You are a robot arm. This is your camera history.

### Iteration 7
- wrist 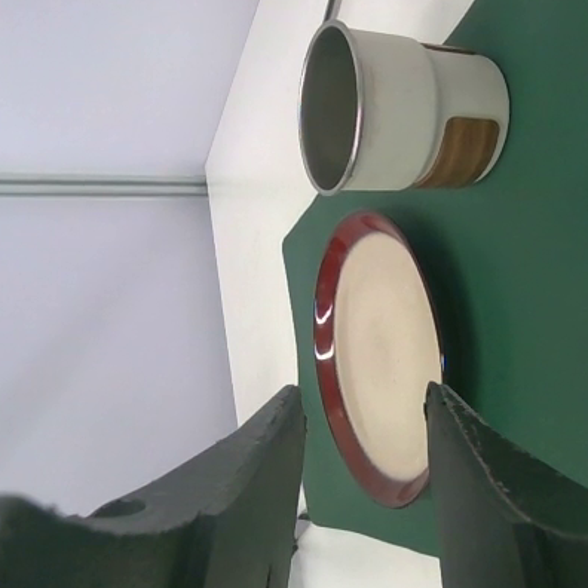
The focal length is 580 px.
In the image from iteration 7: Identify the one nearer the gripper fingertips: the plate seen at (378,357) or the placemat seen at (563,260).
placemat

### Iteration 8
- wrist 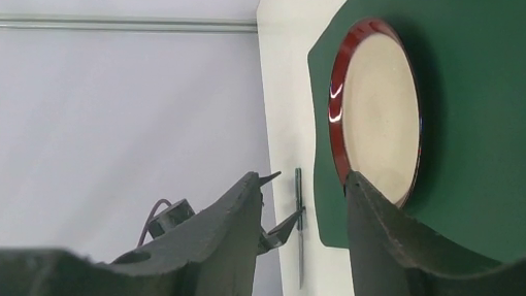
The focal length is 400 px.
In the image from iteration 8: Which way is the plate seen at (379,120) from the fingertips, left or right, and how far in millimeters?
73 right
